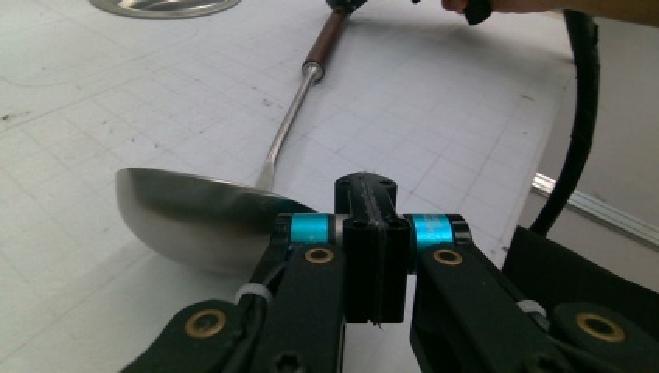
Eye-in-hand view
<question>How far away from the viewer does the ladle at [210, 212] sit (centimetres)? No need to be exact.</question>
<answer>9 centimetres.</answer>
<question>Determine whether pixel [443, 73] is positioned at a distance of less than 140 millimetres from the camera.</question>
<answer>No.</answer>
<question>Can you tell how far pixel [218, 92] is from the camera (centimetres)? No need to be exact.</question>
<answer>23 centimetres.</answer>
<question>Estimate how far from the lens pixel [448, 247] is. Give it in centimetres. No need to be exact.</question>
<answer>7 centimetres.</answer>
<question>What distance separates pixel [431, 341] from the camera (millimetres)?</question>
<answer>71 millimetres.</answer>
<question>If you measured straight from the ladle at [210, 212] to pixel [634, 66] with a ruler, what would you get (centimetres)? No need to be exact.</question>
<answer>127 centimetres.</answer>
